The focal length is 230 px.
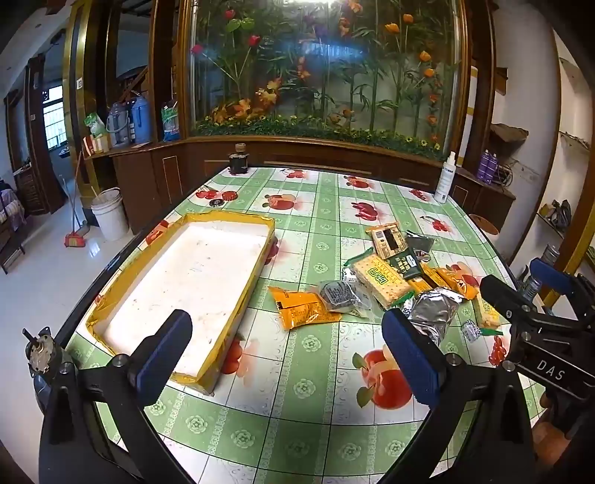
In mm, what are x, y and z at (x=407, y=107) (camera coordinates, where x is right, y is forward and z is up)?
(769, 1113, 864)

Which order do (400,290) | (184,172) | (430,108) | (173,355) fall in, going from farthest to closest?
1. (184,172)
2. (430,108)
3. (400,290)
4. (173,355)

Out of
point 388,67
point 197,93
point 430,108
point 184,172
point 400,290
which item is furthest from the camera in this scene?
point 184,172

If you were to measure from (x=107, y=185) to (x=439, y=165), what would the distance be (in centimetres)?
265.0

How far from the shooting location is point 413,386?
0.067 metres

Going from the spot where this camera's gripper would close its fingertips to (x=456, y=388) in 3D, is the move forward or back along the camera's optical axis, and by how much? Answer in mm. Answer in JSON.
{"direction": "back", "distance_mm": 83}

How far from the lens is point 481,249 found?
0.422 metres

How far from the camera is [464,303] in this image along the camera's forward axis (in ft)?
0.964

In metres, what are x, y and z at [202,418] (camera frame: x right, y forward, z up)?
(-0.084, 0.170, -0.174)

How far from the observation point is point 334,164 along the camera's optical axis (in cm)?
131.5

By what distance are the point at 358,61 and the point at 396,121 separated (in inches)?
17.87

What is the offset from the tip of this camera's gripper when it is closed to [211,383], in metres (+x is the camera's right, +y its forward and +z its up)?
(-0.074, 0.059, -0.103)

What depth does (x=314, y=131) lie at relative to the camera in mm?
1288

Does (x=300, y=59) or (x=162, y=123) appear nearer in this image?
(x=300, y=59)

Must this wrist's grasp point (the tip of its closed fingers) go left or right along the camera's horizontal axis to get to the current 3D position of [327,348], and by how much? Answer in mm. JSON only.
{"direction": "right", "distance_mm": 49}

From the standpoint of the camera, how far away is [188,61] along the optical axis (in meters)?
1.036

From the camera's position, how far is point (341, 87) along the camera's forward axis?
1112 millimetres

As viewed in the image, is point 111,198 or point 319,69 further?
point 111,198

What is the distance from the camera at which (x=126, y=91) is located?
4.152 feet

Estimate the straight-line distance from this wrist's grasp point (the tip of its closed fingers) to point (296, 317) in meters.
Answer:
0.131

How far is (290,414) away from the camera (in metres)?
0.183

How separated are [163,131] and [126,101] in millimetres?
511

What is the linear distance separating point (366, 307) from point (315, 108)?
1.315 m

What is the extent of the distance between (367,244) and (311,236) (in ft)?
0.356

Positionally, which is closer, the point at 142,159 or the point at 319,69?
the point at 319,69

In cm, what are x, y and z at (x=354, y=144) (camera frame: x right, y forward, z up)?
(40.8, 124.5, 60.2)

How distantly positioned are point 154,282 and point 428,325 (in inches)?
15.71
